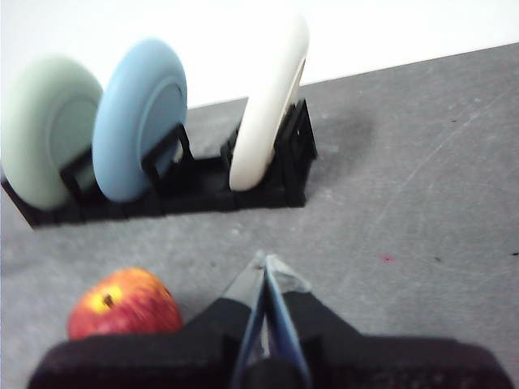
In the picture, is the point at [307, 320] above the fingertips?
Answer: No.
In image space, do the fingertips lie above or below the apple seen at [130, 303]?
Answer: Above.
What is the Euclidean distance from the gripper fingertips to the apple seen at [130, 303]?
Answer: Approx. 5.7 inches.
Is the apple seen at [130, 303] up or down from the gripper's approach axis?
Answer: Down.
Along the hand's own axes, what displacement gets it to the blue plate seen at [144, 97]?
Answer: 4.6 inches left, 1.2 inches up, 9.9 inches forward.
